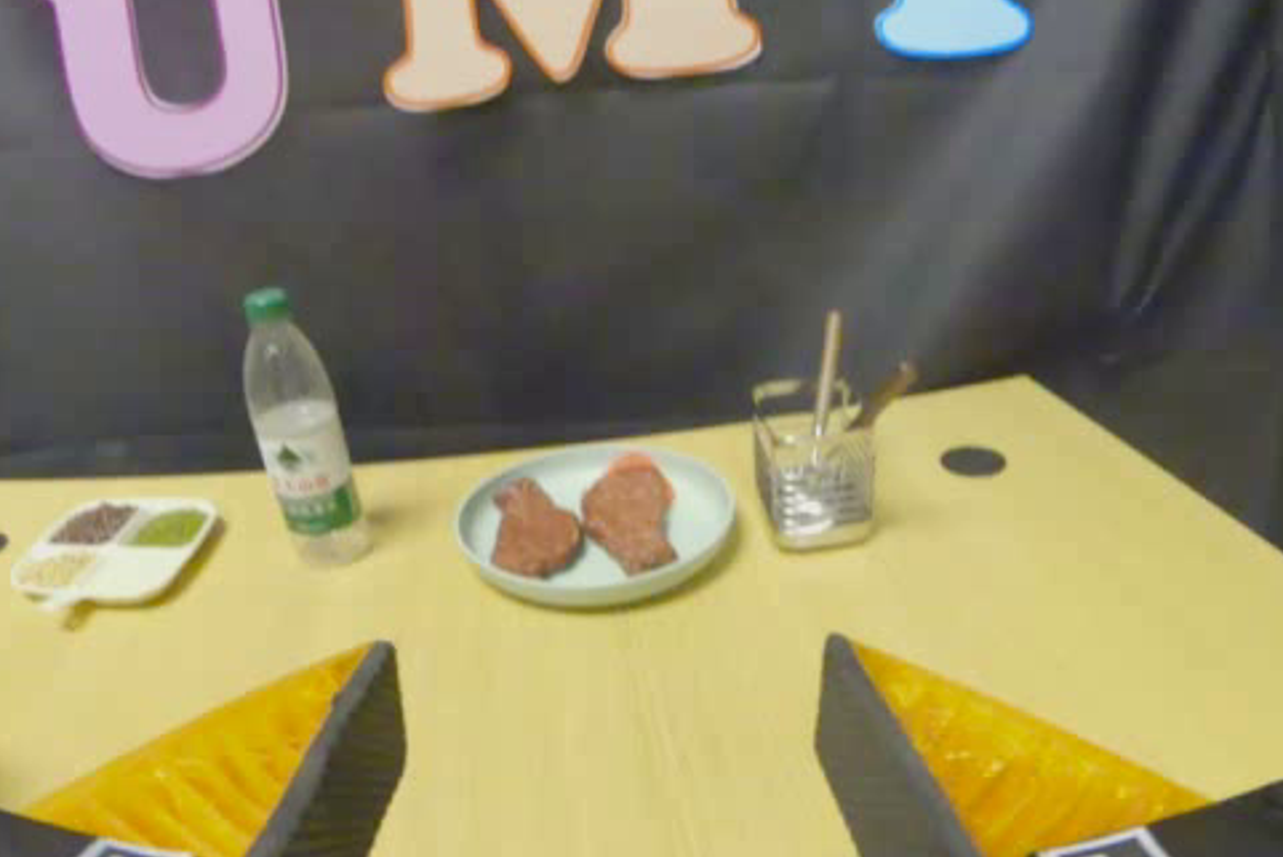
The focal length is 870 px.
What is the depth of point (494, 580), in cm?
59.8
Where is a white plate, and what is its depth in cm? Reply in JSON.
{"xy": [590, 583], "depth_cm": 57.2}
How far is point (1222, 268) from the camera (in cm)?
92.4
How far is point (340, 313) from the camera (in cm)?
90.0
